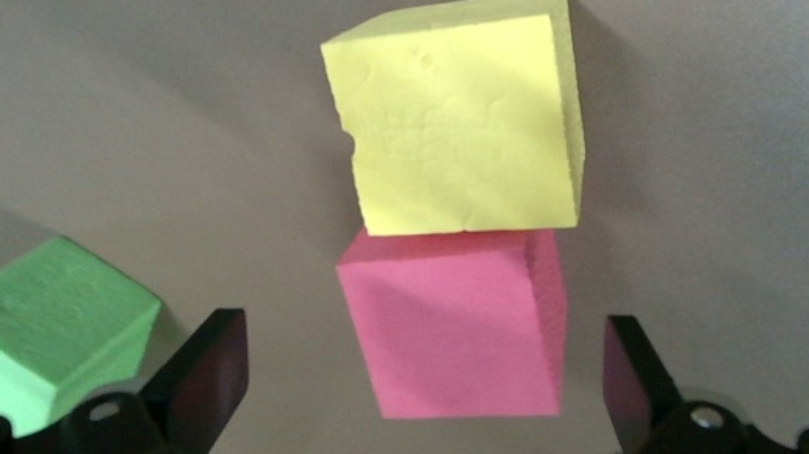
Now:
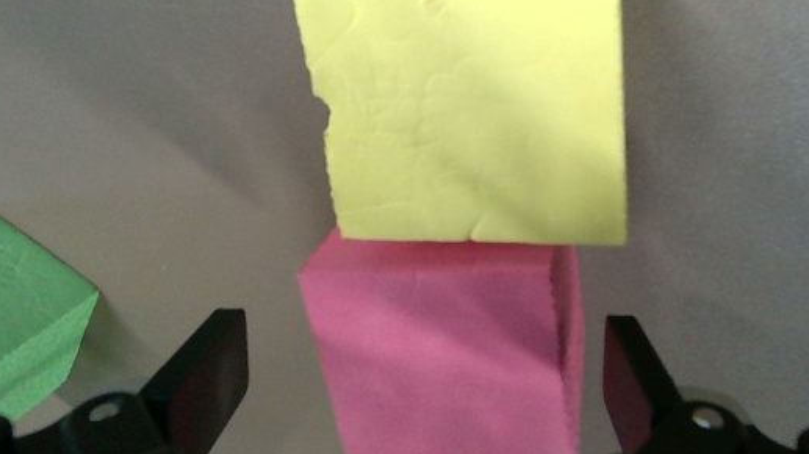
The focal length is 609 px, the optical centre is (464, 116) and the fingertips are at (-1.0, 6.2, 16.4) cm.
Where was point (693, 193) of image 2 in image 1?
[643, 185]
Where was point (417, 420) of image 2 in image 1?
[433, 374]
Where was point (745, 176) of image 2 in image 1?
[682, 169]
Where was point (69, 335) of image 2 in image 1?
[140, 335]
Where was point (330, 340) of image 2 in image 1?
[364, 316]
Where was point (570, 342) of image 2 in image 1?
[547, 305]
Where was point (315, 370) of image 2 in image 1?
[353, 339]
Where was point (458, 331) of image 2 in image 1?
[460, 302]
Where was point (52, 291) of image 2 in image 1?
[123, 302]
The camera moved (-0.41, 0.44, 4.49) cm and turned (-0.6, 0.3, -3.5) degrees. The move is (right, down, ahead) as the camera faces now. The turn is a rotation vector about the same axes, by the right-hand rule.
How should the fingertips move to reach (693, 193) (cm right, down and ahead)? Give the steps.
Match in image 1: (643, 185)
Lens distortion: small
Without the rotation = (643, 185) rotated by (0.6, -0.3, 3.5) degrees = (635, 189)
Disparity in x = 635 - 693 = -58 px
Pixels from centre = 635 - 464 = 171 px
Depth = (focal length * move right - pixels from centre * move ahead) / disparity = (609 * (-0.41) - 171 * 4.49) / (-58) = (-249.69 - 767.79) / (-58) = -1017.48 / (-58) = 17.5 cm
Right of the camera = (x - centre x) * depth / focal length = (693 - 464) * 17.5 / 609 = 6.6 cm
Down from the camera = (y - centre y) * depth / focal length = (193 - 116) * 17.5 / 609 = 2.2 cm
Offset = (right, down, depth) - fingertips = (6.6, 2.2, 17.5) - (-1.0, 6.2, 16.4) = (7.6, -4.0, 1.1) cm
Is that point where the fingertips would close? no
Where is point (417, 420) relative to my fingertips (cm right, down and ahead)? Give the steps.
Match in image 1: (433, 374)
Lens distortion: small
Without the rotation = (433, 374) rotated by (0.6, -0.3, 3.5) degrees = (415, 364)
Disparity in y = 364 - 420 = -56 px
Pixels from centre = 364 - 116 = 248 px
Depth = (focal length * move down - pixels from centre * move ahead) / disparity = (609 * 0.44 - 248 * 4.49) / (-56) = (267.96 - 1113.52) / (-56) = -845.56 / (-56) = 15.1 cm
Right of the camera = (x - centre x) * depth / focal length = (417 - 464) * 15.1 / 609 = -1.2 cm
Down from the camera = (y - centre y) * depth / focal length = (420 - 116) * 15.1 / 609 = 7.5 cm
Offset = (right, down, depth) - fingertips = (-1.2, 7.5, 15.1) - (-1.0, 6.2, 16.4) = (-0.2, 1.3, -1.3) cm
Is that point where the fingertips would close? maybe
